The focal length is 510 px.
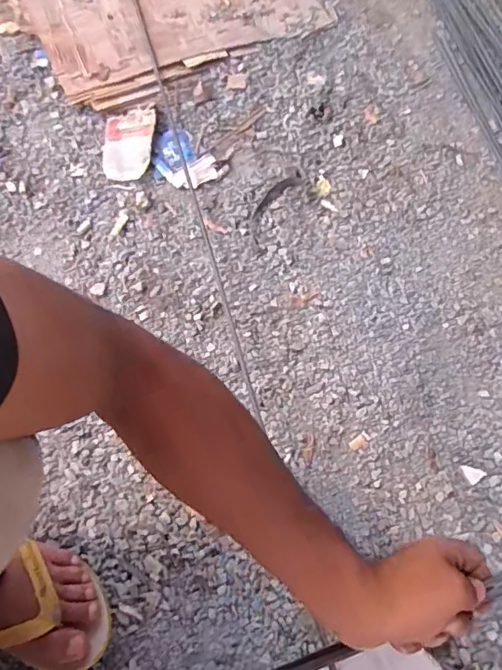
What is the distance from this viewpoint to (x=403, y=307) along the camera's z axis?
2.243 feet

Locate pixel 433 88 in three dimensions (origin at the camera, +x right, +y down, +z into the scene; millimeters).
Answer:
(301, -404, 846)

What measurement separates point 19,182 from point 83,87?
7.75 inches

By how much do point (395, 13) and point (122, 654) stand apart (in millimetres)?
1063

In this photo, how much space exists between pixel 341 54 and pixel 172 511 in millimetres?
774

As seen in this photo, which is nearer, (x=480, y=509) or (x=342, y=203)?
(x=480, y=509)

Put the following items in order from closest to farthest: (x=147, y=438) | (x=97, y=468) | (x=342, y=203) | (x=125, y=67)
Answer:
(x=147, y=438), (x=97, y=468), (x=342, y=203), (x=125, y=67)

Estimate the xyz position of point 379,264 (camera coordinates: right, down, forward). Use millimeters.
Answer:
(178, -98, 712)

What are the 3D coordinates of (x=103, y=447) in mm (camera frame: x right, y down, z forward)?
(-176, 134, 612)

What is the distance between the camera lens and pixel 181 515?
0.576 m

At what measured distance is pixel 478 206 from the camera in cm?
74.8

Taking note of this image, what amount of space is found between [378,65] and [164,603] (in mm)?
861

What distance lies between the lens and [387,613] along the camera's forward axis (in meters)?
0.341

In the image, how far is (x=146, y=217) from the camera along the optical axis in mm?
739

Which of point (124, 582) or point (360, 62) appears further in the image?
point (360, 62)

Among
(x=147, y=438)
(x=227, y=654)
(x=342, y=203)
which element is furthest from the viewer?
(x=342, y=203)

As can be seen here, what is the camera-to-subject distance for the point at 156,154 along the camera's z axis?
774 mm

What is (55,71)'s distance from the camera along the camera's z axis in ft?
2.730

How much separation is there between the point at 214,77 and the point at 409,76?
1.069ft

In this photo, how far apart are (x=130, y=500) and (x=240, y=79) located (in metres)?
0.665

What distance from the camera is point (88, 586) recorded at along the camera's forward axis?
529mm

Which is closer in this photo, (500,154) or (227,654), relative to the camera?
(227,654)

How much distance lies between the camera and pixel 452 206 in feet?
2.462
